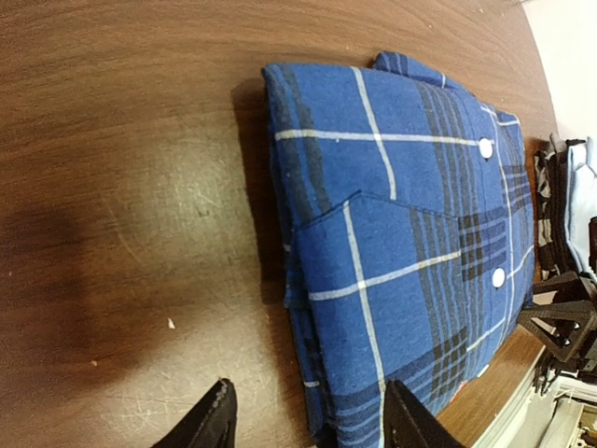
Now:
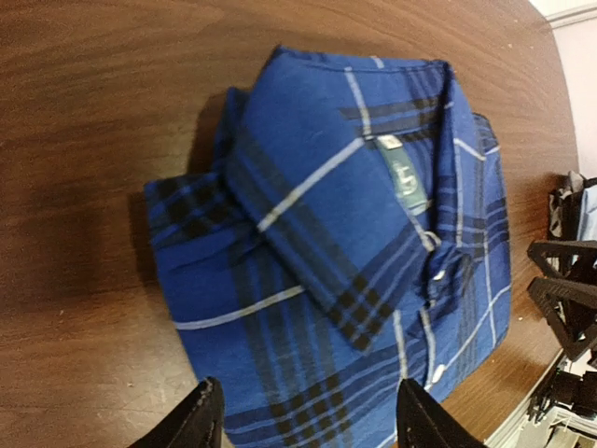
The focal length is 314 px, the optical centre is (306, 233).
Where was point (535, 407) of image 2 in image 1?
[541, 378]
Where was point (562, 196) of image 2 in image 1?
[546, 157]
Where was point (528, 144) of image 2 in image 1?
[509, 104]
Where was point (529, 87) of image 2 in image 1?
[504, 50]
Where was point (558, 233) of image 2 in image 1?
[547, 194]
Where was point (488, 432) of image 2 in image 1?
[498, 406]
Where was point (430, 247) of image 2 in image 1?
moved
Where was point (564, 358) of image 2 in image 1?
hidden
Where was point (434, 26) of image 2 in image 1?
out of view
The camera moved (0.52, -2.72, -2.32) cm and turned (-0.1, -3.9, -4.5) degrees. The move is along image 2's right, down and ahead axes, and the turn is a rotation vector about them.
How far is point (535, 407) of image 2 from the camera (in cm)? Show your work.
Match in image 1: (541, 378)
Lens distortion: too large to triangulate
Depth ≈ 40.8 cm
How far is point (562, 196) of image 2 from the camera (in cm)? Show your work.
Match in image 1: (546, 157)
Lens distortion: too large to triangulate
Depth ≈ 35.2 cm
